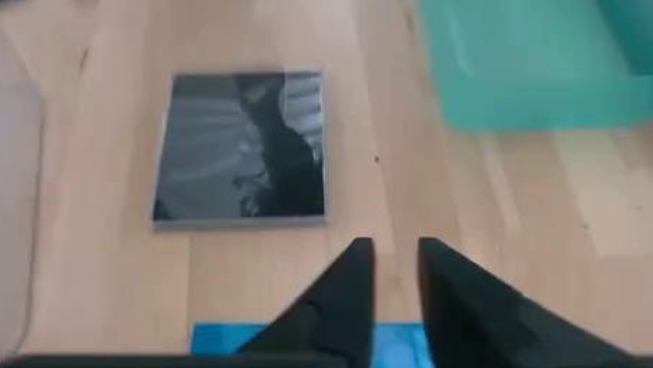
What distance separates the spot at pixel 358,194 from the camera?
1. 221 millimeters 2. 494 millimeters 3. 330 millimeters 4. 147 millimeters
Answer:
3
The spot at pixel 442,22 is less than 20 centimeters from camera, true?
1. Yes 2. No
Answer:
2
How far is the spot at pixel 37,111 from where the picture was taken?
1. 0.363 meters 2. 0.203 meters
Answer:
1
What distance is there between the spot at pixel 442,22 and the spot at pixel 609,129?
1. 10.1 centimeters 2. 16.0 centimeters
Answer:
2
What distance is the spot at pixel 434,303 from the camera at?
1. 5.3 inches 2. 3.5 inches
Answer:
2
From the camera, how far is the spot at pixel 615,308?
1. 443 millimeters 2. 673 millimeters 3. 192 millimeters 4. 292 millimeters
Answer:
4
